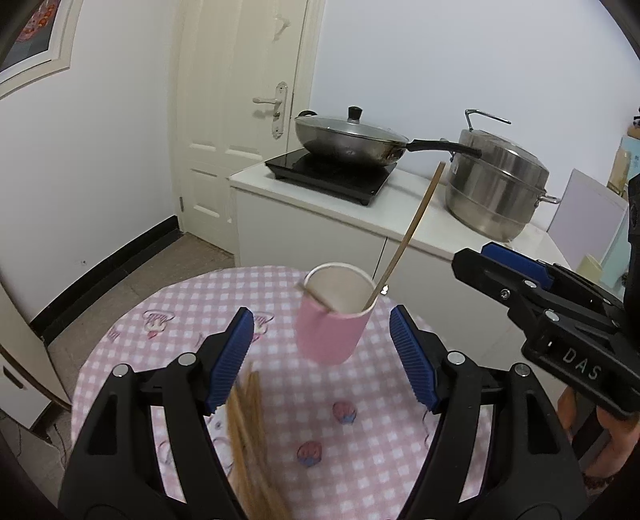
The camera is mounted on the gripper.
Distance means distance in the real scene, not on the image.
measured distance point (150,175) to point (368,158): 56.0 inches.
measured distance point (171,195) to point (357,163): 58.2 inches.
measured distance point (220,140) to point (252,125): 9.5 inches.
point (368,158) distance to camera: 22.0 inches.
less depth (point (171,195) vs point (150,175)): Point (150,175).
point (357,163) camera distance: 22.7 inches.
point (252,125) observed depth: 40.0 inches.
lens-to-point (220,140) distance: 44.6 inches.
